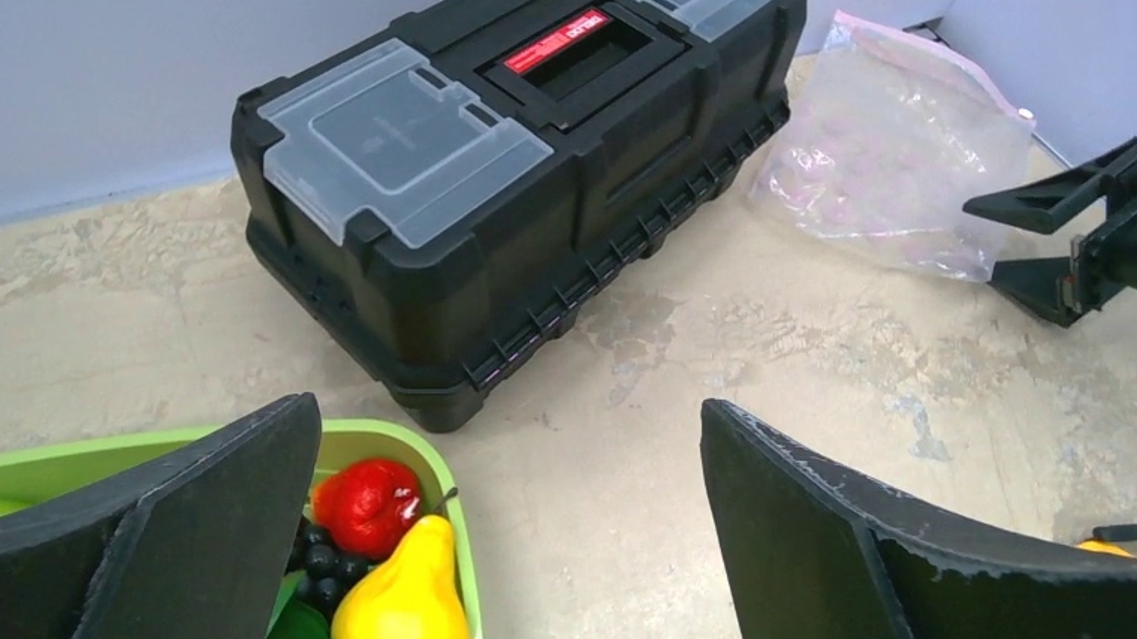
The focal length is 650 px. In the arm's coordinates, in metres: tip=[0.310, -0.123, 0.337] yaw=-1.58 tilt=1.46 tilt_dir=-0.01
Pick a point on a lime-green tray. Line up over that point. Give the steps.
Lime-green tray: at (26, 476)
Spot straight below the gripper: (507, 635)
Error right in the picture ≈ -0.294 m
Error up in the picture ≈ 0.071 m
Picture right, in the arm's axes = (cos(yaw), sin(yaw)) = (cos(-1.58), sin(-1.58)) = (-0.009, -1.000)
Picture up, in the arm's axes = (-sin(yaw), cos(yaw)) = (1.000, -0.009)
Move = error right · picture right + error up · picture up = -0.294 · (-0.009, -1.000) + 0.071 · (1.000, -0.009) = (0.074, 0.293) m
New position = tip + move = (0.310, -0.123) + (0.074, 0.293) = (0.384, 0.170) m
Length of the move = √(0.074² + 0.293²) = 0.302 m
Already lined up (within 0.02 m)? 0.302 ≥ 0.02, so no
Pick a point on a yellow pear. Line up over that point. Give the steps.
Yellow pear: at (401, 614)
Spot straight below the gripper: (507, 635)
Error right in the picture ≈ -0.051 m
Error up in the picture ≈ -0.007 m, after correcting for the viewing angle (in raw pixels, the point is above the landing spot)
Picture right, in the arm's axes = (cos(yaw), sin(yaw)) = (cos(-1.58), sin(-1.58)) = (-0.009, -1.000)
Picture up, in the arm's axes = (-sin(yaw), cos(yaw)) = (1.000, -0.009)
Move = error right · picture right + error up · picture up = -0.051 · (-0.009, -1.000) + (-0.007) · (1.000, -0.009) = (-0.007, 0.051) m
New position = tip + move = (0.310, -0.123) + (-0.007, 0.051) = (0.303, -0.072) m
Length of the move = √((-0.007)² + 0.051²) = 0.051 m
Already lined up (within 0.02 m)? 0.051 ≥ 0.02, so no
